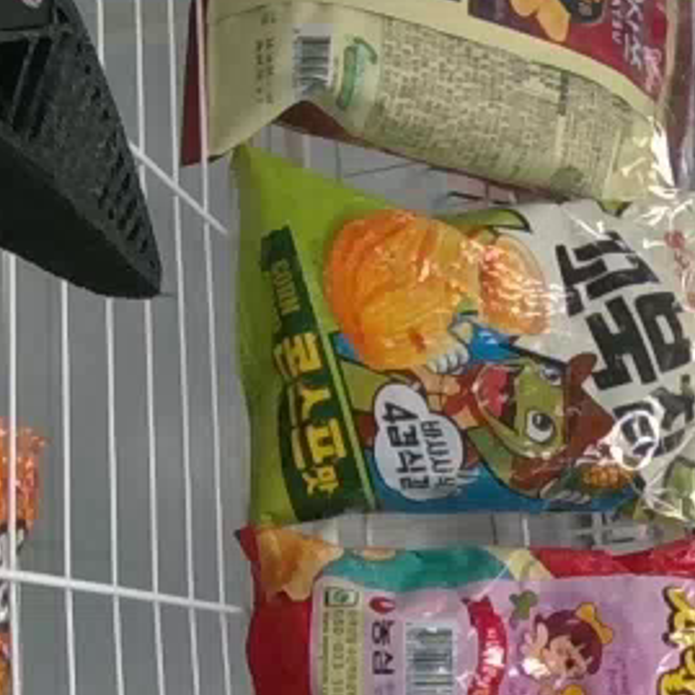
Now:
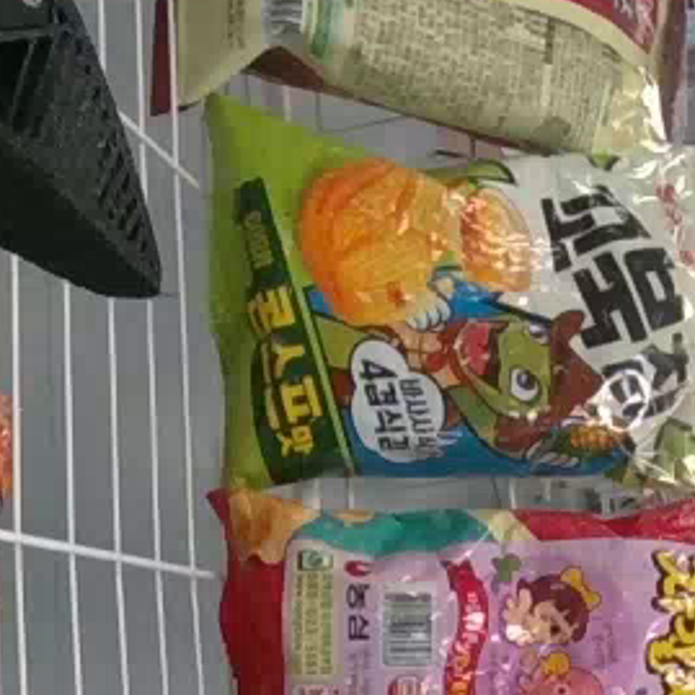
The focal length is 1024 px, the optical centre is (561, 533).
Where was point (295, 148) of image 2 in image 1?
[321, 199]
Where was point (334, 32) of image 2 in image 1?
[359, 87]
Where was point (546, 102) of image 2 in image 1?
[559, 151]
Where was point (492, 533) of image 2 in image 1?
[509, 570]
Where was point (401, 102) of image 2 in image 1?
[421, 152]
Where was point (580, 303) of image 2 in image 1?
[592, 346]
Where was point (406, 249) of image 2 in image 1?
[427, 295]
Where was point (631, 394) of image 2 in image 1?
[642, 434]
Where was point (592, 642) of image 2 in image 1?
[606, 675]
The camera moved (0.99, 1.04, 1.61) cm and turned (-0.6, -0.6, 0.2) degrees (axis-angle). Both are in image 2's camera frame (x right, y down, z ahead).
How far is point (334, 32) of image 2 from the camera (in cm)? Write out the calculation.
Same point in image 1: (359, 87)
Lens distortion: too large to triangulate
Depth by eye ≈ 40.7 cm
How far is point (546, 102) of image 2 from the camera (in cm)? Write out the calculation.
Same point in image 1: (559, 151)
Lens distortion: small
With the camera's turn undone = (559, 151) rotated by (0.6, 0.6, -0.2) degrees = (568, 139)
Parallax in y = 139 − 102 = 37 px
Pixels from centre = 139 − 533 = -394 px
Depth = (focal length × move down − pixels from centre × move ahead) ÷ parallax = (1024 × 1.04 − (-394) × 1.61) ÷ 37 = (1064.96 − (-634.34)) ÷ 37 = 1699.3 ÷ 37 = 45.9 cm
